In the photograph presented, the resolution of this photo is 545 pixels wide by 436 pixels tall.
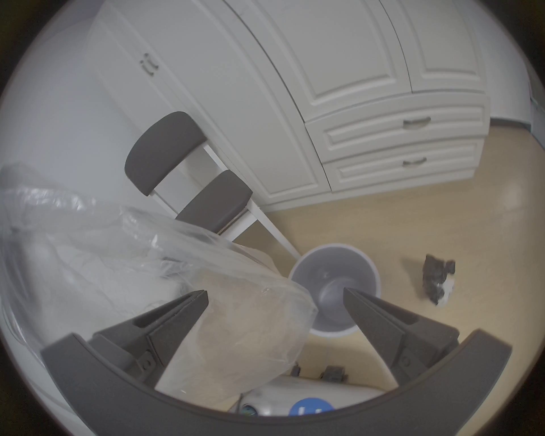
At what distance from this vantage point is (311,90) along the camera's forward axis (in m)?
0.377

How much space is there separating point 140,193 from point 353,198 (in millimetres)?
1305

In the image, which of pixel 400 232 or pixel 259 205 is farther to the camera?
pixel 259 205

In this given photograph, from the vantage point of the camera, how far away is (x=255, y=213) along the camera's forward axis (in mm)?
418

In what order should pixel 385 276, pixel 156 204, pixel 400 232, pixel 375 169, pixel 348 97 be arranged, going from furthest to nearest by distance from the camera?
1. pixel 156 204
2. pixel 375 169
3. pixel 400 232
4. pixel 385 276
5. pixel 348 97

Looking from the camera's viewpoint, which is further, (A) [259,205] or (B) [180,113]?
(A) [259,205]

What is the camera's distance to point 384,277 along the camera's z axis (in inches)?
16.79

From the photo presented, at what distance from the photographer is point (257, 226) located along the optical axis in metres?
0.976

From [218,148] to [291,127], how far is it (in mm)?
363

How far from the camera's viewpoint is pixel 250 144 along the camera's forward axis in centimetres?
60.0

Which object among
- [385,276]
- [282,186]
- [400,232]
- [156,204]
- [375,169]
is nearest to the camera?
[385,276]

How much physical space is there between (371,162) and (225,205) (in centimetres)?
58.8

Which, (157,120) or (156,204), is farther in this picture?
(156,204)

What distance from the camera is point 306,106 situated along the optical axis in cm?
42.4

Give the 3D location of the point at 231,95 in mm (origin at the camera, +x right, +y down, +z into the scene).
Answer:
(-150, -455, 435)

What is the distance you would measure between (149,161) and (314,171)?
28.83 inches

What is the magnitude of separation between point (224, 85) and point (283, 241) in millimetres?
615

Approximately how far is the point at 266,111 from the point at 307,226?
564mm

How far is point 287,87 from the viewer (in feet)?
1.262

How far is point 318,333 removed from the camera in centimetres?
26.1

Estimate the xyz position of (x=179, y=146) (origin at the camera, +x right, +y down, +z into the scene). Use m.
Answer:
(-0.387, -0.303, 0.516)

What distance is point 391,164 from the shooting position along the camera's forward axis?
0.488 metres

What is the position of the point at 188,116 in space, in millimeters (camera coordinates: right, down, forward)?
(-350, -423, 484)
